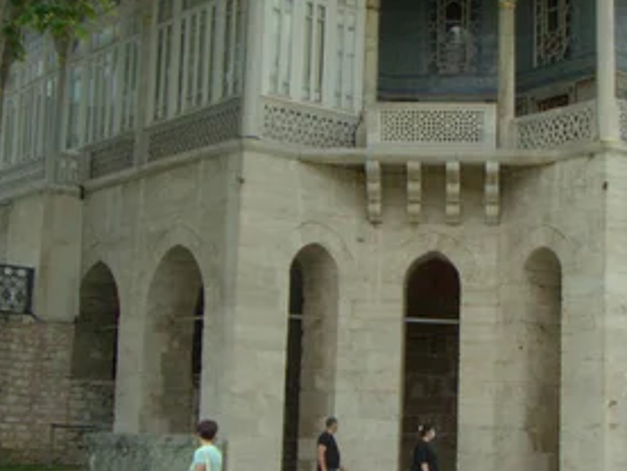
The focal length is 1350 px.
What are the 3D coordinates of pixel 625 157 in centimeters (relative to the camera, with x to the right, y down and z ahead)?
(420, -104, 1783)

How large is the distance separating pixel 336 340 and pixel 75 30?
544 centimetres

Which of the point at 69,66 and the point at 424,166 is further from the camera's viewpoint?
the point at 69,66

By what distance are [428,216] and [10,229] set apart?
297 inches

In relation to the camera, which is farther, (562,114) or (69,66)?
(69,66)

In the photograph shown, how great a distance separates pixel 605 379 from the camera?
1720 cm

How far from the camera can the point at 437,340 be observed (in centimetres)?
2217

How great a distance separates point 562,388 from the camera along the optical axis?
58.5 feet

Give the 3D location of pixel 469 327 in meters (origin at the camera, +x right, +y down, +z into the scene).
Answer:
(2.18, 1.29, 18.85)

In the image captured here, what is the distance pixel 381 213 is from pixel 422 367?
387cm

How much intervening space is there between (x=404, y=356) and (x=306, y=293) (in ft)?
6.86

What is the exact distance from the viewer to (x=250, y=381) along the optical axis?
18.1 m

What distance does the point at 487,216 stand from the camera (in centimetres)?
1896

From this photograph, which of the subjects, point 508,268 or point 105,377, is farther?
point 105,377

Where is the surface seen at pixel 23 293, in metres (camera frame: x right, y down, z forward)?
(-4.61, 0.91, 22.26)

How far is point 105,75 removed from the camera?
2246 cm

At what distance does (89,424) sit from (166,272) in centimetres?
342

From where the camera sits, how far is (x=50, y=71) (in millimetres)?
24047

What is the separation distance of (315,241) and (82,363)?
215 inches

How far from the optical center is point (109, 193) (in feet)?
71.2

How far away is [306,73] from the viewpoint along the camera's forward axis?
19.2 metres
